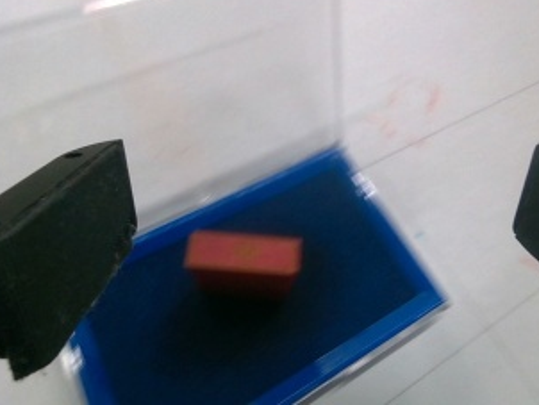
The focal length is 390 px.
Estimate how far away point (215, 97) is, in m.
0.208
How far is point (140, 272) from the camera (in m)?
0.150
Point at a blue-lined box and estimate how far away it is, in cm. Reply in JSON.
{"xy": [382, 332], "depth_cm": 14.8}
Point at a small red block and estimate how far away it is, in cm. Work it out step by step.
Pixel: (245, 261)
Edges: (184, 261), (300, 270)
Size in the image = √((300 - 184)² + (270 - 261)²) = 116 px
Real size ≈ 3.4 cm
Distance = focal length × real size / size in the image = 390 × 3.4 / 116 = 11.4 cm
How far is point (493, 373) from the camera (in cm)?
16.1
